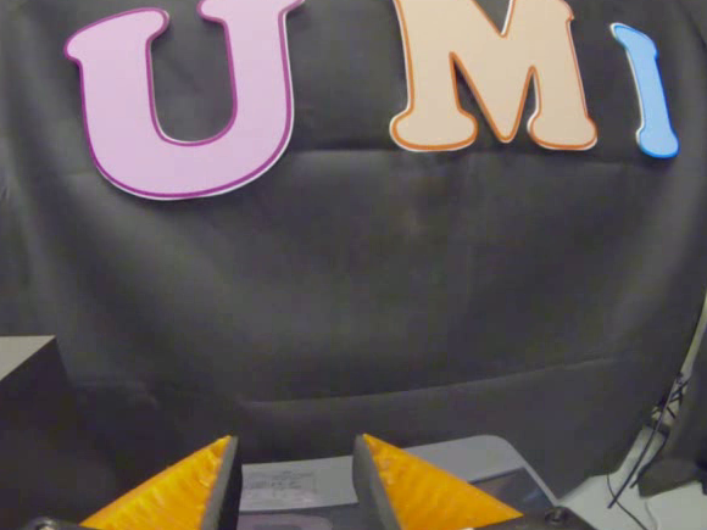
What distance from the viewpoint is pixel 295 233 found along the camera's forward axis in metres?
0.455

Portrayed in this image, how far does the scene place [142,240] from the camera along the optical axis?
16.58 inches

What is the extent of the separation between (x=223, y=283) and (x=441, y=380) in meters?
0.325

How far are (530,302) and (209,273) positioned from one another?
0.438m

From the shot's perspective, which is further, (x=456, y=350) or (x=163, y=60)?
(x=456, y=350)

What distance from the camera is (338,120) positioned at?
0.442m

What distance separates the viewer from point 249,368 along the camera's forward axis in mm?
471

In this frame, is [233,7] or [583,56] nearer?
[233,7]

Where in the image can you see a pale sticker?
[283, 490]

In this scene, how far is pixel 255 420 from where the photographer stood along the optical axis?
0.479 metres

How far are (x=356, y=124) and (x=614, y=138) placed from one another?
0.457 m

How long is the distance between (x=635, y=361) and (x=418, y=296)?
0.461 metres

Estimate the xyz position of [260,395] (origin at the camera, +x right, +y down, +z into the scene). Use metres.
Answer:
(-0.117, 0.193, 0.478)

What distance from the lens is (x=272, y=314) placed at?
466 millimetres

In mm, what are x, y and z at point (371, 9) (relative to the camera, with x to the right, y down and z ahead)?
(37, -381, 419)

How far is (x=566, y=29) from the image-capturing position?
479 millimetres

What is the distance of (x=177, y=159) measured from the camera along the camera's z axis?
407 millimetres
